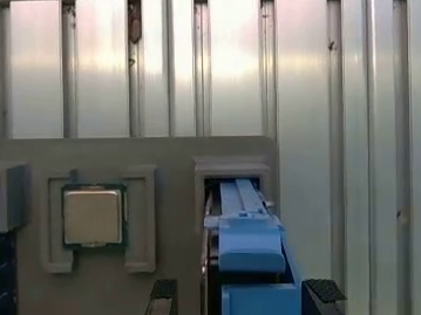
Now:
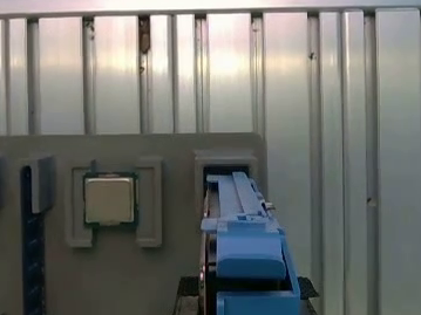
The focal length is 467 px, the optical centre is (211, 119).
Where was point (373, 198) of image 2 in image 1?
[404, 212]
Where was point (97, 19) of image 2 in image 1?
[80, 2]
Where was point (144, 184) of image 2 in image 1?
[135, 198]
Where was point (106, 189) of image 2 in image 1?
[88, 203]
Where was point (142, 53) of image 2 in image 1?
[132, 43]
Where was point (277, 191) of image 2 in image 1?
[290, 205]
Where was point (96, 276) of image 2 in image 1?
[78, 307]
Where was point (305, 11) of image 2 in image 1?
out of view
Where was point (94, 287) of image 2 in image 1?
out of view
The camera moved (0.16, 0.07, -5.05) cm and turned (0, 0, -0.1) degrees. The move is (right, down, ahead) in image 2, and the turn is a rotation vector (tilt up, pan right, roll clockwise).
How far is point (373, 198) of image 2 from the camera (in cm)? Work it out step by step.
In image 1: (404, 212)
Lens distortion: small
Without the rotation = (404, 212) rotated by (0, 0, 0.1) degrees = (404, 212)
Parallax in x = 404 - 373 = 31 px
Pixels from centre = 404 - 211 = 193 px
Depth = (focal length * move right - pixels from centre * move ahead) / parallax = (467 * 0.16 - 193 * (-5.05)) / 31 = (74.72 - (-974.65)) / 31 = 1049.37 / 31 = 33.9 cm
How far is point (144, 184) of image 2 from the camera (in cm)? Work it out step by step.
In image 1: (135, 198)
Lens distortion: small
Without the rotation = (135, 198) rotated by (0, 0, 0.1) degrees = (135, 198)
Parallax in y = 198 - 184 = 14 px
Pixels from centre = 198 - 119 = 79 px
Depth = (focal length * move down - pixels from centre * move ahead) / parallax = (467 * 0.07 - 79 * (-5.05)) / 14 = (32.69 - (-398.95)) / 14 = 431.64 / 14 = 30.8 cm
